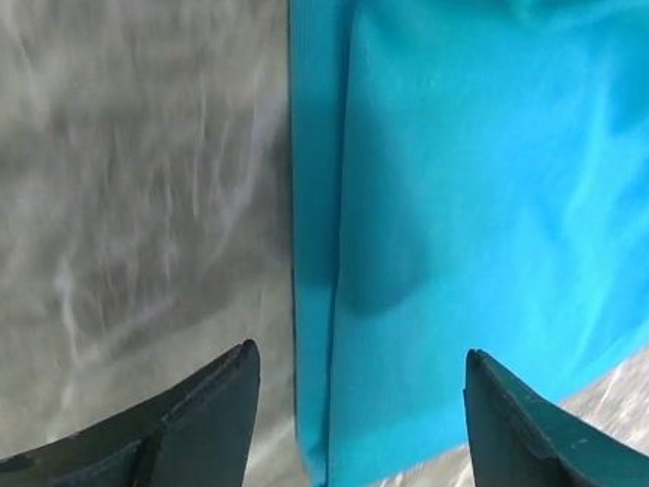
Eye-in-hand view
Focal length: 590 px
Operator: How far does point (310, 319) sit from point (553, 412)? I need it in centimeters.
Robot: 9.5 cm
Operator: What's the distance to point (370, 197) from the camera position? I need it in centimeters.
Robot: 16.7 cm
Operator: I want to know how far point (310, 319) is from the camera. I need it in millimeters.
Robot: 180 mm
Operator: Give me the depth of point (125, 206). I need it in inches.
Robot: 5.7 in
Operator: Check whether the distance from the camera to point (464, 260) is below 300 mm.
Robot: yes
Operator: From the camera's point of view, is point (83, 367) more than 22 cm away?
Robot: no
